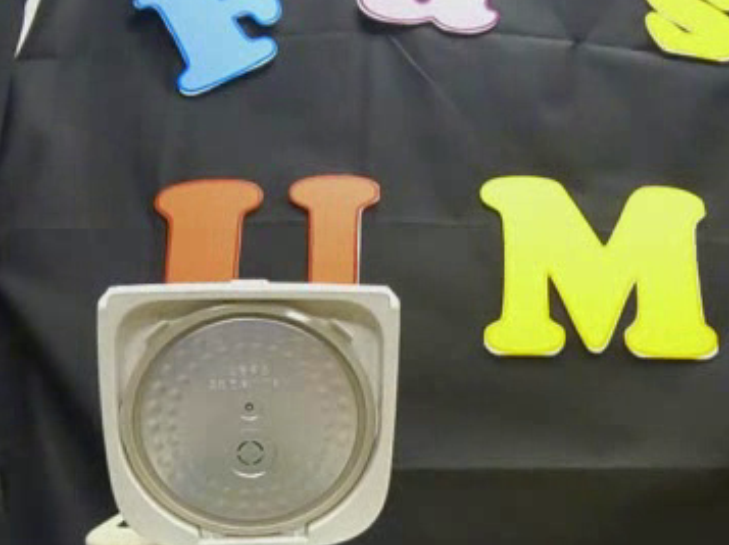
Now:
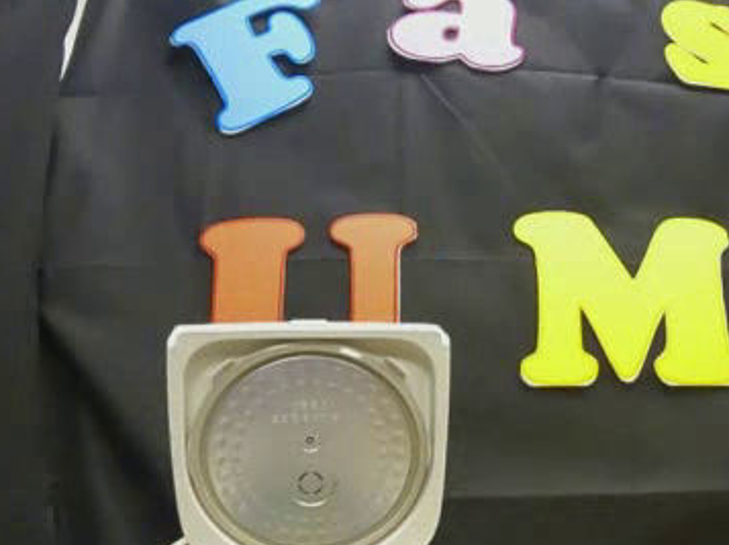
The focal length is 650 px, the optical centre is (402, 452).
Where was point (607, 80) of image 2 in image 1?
[584, 46]
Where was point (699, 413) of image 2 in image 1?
[668, 386]
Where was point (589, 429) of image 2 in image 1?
[552, 400]
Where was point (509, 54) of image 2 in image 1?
[482, 18]
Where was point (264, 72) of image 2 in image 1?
[228, 34]
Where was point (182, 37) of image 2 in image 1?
[147, 0]
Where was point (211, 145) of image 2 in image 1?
[170, 107]
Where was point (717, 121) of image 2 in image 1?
[697, 91]
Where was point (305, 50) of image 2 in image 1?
[271, 11]
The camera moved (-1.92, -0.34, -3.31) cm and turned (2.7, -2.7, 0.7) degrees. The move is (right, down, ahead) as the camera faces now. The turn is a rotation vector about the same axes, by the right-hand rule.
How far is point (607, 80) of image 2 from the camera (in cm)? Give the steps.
In image 1: (584, 46)
Lens distortion: too large to triangulate
Depth by eye ≈ 87.1 cm
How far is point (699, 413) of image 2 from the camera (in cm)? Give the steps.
In image 1: (668, 386)
Lens distortion: too large to triangulate
Depth by eye ≈ 88.9 cm
